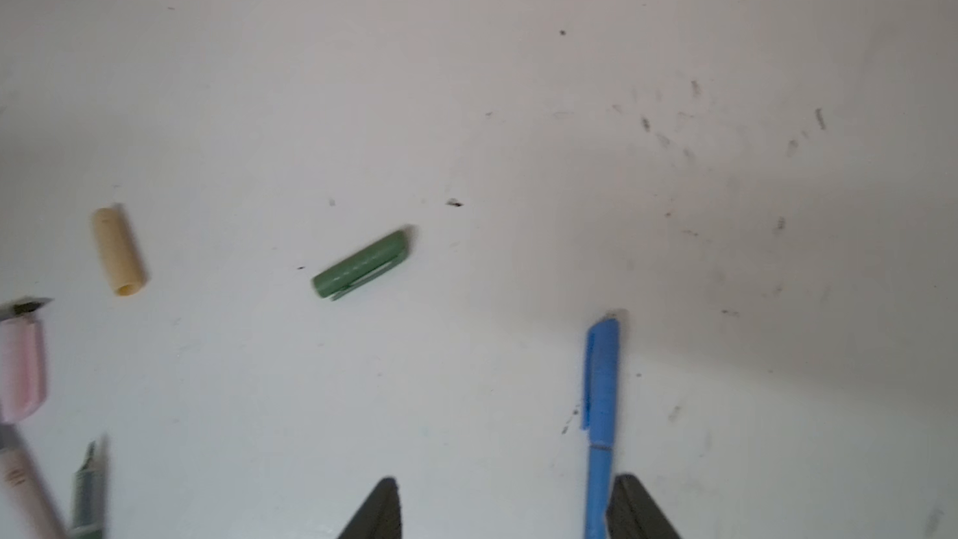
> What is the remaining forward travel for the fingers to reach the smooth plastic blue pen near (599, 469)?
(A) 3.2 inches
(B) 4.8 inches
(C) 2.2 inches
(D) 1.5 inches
(A)
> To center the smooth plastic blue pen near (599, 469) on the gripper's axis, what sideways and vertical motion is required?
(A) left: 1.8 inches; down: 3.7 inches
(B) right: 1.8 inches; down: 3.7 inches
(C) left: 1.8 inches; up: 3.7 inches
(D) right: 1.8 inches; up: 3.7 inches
(B)
